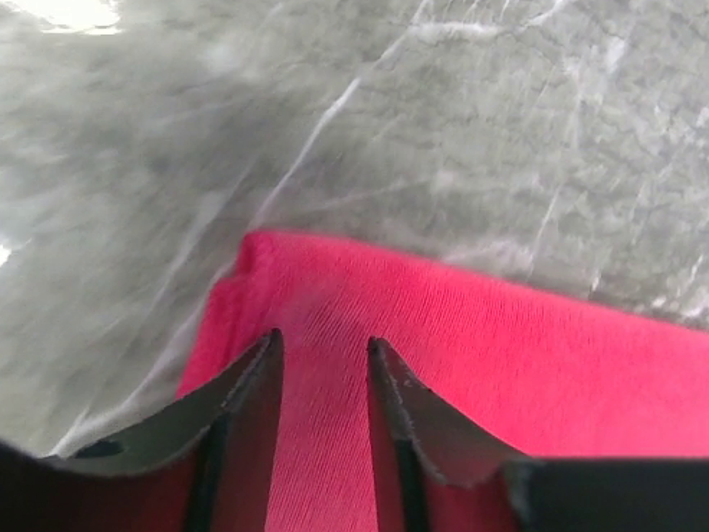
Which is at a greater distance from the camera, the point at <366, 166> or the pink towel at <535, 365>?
Looking at the point at <366, 166> and the pink towel at <535, 365>, the one further back is the pink towel at <535, 365>.
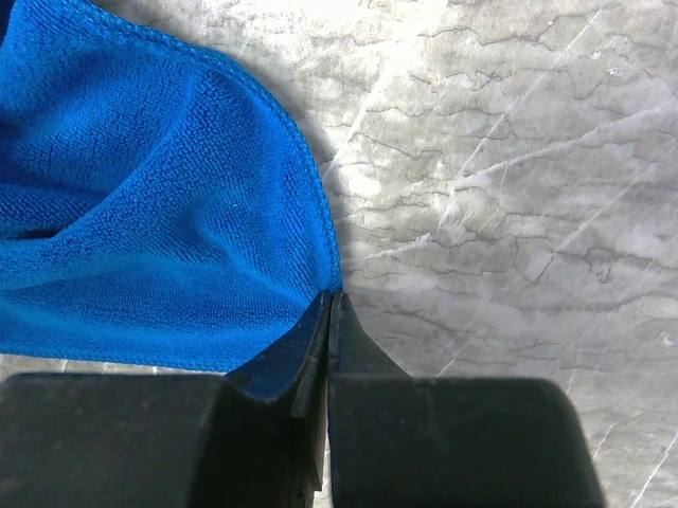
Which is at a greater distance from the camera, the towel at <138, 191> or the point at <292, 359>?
Looking at the towel at <138, 191> and the point at <292, 359>, the one further back is the towel at <138, 191>.
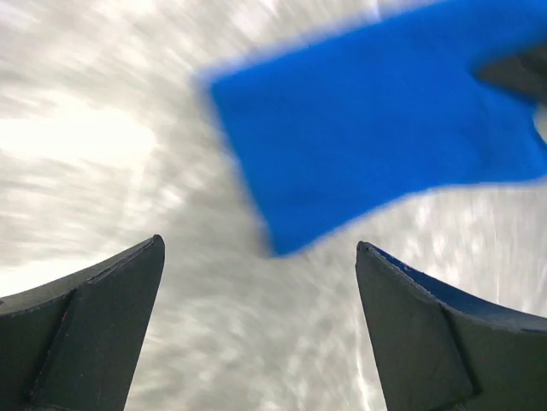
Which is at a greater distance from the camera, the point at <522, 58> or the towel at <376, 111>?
Looking at the point at <522, 58> and the towel at <376, 111>, the one further back is the towel at <376, 111>.
